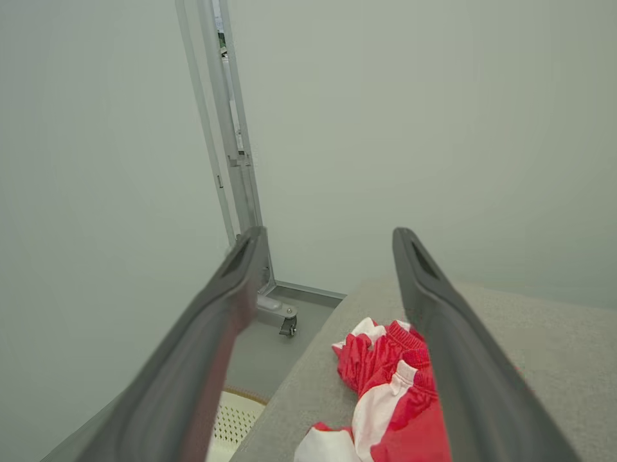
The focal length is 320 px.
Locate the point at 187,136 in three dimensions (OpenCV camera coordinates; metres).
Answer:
(-0.310, -0.243, 0.801)

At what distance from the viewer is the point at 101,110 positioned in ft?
1.986

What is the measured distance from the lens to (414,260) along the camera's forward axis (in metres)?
0.088

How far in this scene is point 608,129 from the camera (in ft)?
1.722

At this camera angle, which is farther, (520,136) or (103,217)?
(103,217)

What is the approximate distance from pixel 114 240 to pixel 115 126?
0.239 m

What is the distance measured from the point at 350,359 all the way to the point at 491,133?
22.06 inches

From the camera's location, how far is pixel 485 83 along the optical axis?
0.590 m

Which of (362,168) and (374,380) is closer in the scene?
(374,380)

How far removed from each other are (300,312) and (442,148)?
2.205 feet

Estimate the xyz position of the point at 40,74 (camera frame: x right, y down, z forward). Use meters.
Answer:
(-0.447, -0.261, 0.505)

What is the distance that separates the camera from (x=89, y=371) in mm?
661

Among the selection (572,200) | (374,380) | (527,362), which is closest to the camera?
(374,380)

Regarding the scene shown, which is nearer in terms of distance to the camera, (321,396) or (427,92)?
(321,396)

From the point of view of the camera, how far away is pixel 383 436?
23.1 centimetres

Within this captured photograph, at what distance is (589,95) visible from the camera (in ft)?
1.704

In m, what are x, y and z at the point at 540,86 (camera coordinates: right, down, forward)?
(0.436, -0.271, 0.550)

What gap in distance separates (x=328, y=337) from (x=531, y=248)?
53.9 centimetres

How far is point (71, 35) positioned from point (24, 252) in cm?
38.9

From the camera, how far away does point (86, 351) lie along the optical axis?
651 mm

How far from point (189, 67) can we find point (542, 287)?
0.998 meters

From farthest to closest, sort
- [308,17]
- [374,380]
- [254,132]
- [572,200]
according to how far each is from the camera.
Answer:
1. [254,132]
2. [308,17]
3. [572,200]
4. [374,380]

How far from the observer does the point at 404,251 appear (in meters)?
0.092
